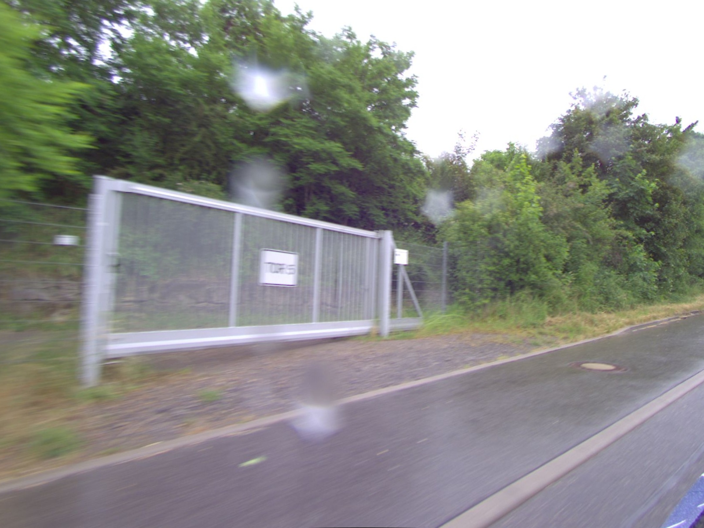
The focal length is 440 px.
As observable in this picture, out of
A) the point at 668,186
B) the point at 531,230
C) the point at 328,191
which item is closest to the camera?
the point at 531,230

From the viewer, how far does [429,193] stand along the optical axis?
743 inches

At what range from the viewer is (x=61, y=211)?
11.2 m

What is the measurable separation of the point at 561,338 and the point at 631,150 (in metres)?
10.5

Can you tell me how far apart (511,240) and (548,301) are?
169cm

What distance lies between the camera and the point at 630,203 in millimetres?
14959

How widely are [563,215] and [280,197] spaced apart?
9.60 m

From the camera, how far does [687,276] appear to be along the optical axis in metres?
18.9

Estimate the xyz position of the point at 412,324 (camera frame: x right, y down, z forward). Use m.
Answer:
(1.39, 1.34, 9.97)

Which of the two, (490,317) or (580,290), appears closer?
(490,317)

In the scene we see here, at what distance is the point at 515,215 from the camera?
1271cm

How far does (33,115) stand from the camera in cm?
440

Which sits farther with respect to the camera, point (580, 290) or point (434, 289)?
point (434, 289)

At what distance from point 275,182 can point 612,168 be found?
1303cm

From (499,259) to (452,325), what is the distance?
2403 mm

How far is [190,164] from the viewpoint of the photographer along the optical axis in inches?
516

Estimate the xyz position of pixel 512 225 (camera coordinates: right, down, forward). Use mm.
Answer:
(4139, -958, 11091)

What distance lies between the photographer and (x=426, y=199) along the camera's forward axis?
63.6ft

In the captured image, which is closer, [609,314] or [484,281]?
[484,281]

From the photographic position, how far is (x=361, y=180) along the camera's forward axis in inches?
692

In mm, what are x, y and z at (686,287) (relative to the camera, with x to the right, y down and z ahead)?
(13561, 945, 17317)

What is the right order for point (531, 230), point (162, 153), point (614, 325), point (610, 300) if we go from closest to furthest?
point (614, 325) → point (531, 230) → point (610, 300) → point (162, 153)

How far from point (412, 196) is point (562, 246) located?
283 inches
